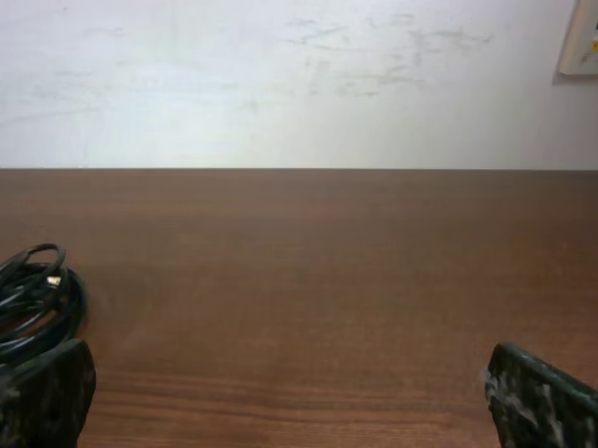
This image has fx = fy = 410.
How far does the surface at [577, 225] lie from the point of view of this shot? 48.3 centimeters
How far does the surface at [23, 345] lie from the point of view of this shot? 28.6 centimeters
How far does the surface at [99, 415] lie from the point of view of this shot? 26.9 centimeters
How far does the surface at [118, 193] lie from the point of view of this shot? 56.3 centimeters
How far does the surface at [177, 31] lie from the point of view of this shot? 53.8 centimeters
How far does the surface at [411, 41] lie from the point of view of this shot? 53.9 centimeters
